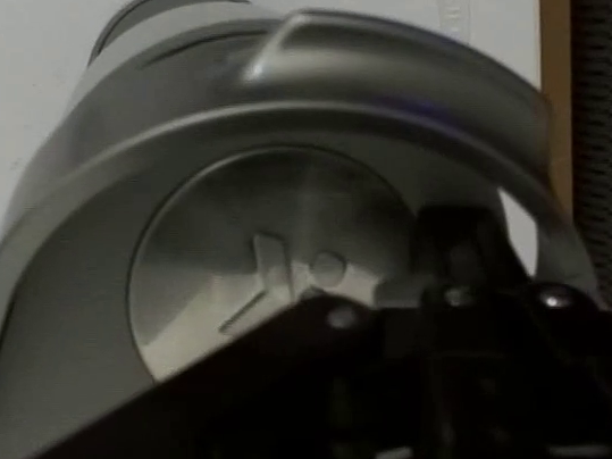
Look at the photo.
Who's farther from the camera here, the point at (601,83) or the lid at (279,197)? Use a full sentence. Of the point at (601,83) and the lid at (279,197), the camera is farther from the point at (601,83).
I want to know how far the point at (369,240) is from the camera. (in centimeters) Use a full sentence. The distance between the lens and the point at (369,240) is 18.4 centimeters.
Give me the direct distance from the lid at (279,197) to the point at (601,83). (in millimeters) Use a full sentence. Measured in 3D, the distance from the lid at (279,197) to the point at (601,83) is 460 millimeters.
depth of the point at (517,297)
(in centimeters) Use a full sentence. Relative to the camera, the point at (517,297) sits at a depth of 13.2 centimeters.
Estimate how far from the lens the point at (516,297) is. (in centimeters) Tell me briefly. The point at (516,297) sits 13.2 centimeters from the camera.
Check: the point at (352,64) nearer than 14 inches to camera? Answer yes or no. Yes
